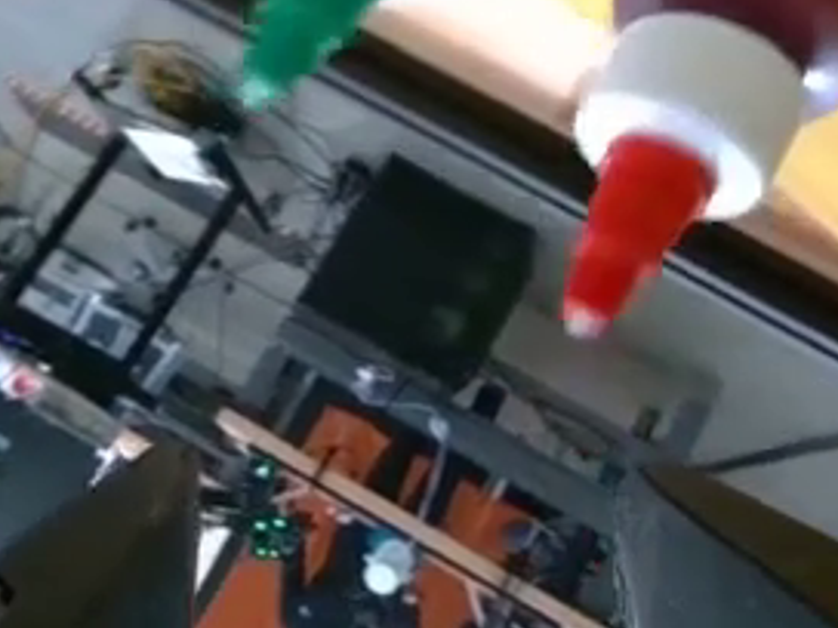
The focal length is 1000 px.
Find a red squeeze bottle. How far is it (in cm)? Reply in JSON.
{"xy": [753, 4], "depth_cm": 12.6}
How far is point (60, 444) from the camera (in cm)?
299.8
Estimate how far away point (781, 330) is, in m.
0.343
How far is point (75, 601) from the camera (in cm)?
6.8
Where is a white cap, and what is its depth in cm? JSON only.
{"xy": [697, 87], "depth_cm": 12.5}
